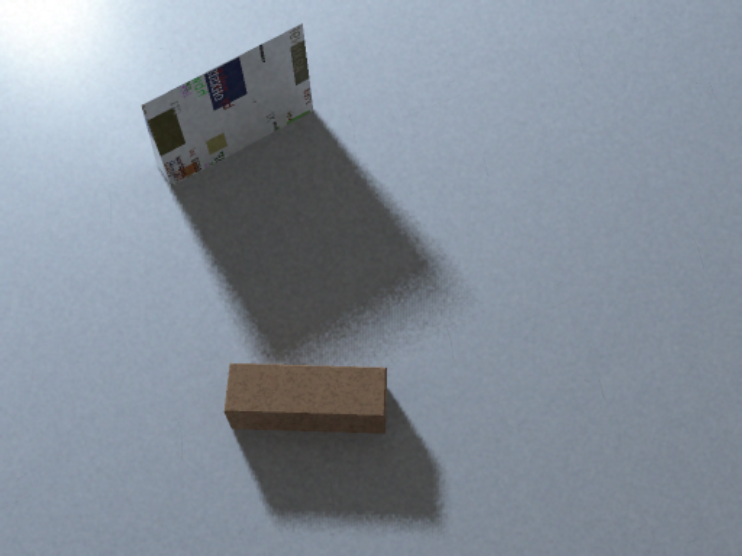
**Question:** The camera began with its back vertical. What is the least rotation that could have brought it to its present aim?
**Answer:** 63°

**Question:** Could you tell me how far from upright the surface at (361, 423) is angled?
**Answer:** 1°

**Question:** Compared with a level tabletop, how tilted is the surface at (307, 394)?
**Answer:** 0°

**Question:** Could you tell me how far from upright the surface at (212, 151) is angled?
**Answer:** 0°

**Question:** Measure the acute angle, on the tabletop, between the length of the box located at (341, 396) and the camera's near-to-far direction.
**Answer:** 85°

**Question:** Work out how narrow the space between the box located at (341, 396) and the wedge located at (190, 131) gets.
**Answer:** 14.4 centimeters

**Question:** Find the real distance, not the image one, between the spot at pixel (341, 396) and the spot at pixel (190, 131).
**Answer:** 19.2 centimeters

